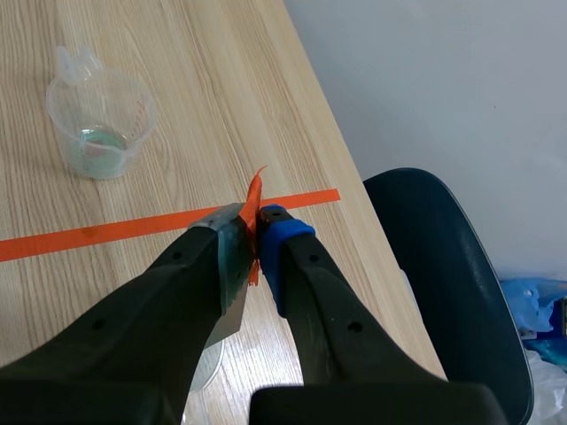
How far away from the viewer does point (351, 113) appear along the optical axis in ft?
3.613

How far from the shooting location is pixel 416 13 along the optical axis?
2.672 feet

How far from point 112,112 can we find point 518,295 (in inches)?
75.58

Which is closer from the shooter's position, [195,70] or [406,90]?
[195,70]

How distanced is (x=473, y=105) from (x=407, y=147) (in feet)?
0.786

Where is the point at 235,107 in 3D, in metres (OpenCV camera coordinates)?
(-0.080, -0.154, 0.517)

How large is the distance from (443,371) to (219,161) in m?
0.475

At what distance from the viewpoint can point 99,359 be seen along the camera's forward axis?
55 millimetres

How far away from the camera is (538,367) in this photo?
1.637 meters

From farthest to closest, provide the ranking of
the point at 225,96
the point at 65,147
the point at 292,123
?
the point at 292,123 > the point at 225,96 > the point at 65,147

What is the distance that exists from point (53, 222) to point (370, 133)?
98.8 centimetres

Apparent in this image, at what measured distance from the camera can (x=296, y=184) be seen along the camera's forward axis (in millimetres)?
519

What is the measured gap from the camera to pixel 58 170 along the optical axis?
363 mm

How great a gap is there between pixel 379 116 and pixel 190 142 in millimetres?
776

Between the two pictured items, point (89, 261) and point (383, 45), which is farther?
point (383, 45)

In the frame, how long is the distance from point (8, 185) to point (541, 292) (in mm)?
2210

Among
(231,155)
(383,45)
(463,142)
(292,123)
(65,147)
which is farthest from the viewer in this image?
(463,142)

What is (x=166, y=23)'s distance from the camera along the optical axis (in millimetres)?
513

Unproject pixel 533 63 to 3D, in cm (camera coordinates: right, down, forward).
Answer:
(60.1, -36.2, 83.9)

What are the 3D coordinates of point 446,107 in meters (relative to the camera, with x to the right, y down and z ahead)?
(0.455, -0.299, 0.998)

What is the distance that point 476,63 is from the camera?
87.4 cm

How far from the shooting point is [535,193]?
119.2 centimetres

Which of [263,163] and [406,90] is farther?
[406,90]
